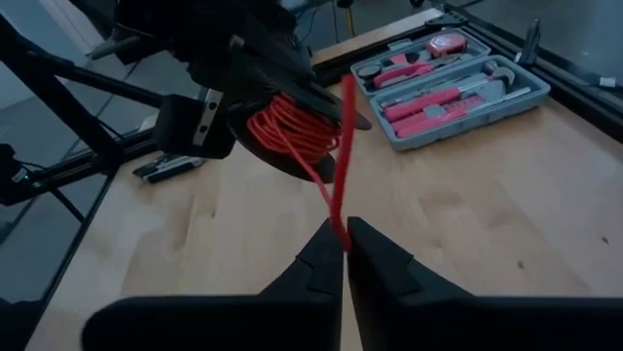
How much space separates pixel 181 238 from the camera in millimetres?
431

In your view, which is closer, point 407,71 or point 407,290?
point 407,290

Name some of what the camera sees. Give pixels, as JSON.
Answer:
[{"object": "red wire", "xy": [339, 187]}]

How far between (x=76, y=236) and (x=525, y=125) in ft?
2.219

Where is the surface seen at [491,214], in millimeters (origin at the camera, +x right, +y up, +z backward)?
(176, -37, -313)

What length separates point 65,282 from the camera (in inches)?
17.34

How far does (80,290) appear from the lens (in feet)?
1.379

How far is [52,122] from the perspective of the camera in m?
3.159

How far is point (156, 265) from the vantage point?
0.409 meters

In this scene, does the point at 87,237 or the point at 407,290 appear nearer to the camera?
the point at 407,290

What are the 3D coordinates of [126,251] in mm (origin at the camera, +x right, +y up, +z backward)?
(-269, -105, -449)

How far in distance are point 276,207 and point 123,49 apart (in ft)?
2.651

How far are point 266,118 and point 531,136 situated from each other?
0.348 metres

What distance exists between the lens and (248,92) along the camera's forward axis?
22.6 centimetres

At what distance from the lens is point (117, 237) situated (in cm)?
47.7

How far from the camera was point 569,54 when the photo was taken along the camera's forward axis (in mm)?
1702

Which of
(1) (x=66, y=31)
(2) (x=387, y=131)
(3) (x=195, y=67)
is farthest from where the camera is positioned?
(1) (x=66, y=31)

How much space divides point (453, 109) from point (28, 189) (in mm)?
831
